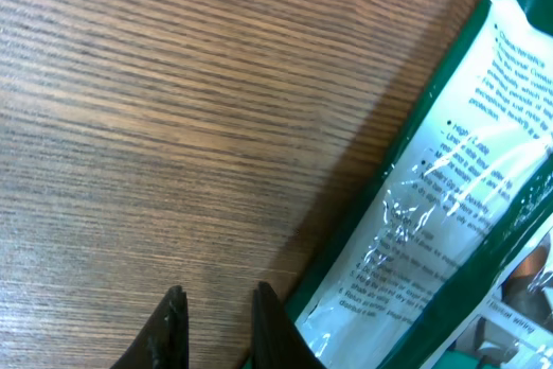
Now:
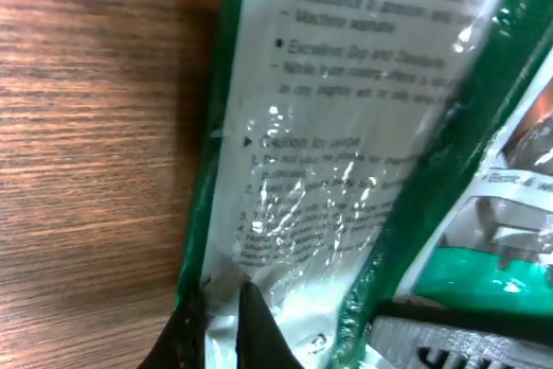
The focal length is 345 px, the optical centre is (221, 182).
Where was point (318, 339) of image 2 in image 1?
out of view
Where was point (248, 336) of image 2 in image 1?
on the gripper
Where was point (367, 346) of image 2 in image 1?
out of view
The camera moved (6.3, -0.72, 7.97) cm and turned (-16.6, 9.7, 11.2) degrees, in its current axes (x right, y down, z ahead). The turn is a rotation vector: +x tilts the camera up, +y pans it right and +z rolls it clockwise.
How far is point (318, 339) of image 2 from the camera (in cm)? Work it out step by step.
Match in image 1: out of view, so can't triangulate
Depth by eye ≈ 12.1 cm
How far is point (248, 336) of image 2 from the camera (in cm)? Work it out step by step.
Match in image 1: it moves with the camera, so can't triangulate
Depth by eye ≈ 6.4 cm
